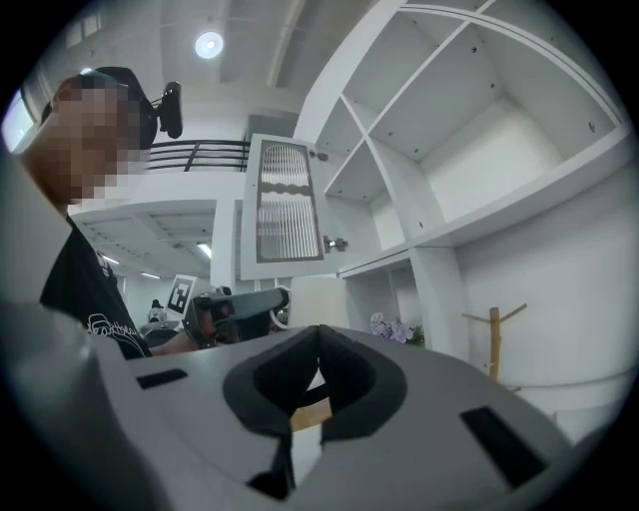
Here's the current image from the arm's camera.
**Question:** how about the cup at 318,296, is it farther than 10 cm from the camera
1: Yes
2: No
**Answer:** 1

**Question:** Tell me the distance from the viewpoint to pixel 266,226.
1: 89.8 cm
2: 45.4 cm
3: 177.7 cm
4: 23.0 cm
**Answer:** 2

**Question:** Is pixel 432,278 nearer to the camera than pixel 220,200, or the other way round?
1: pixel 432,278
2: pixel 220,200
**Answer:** 1

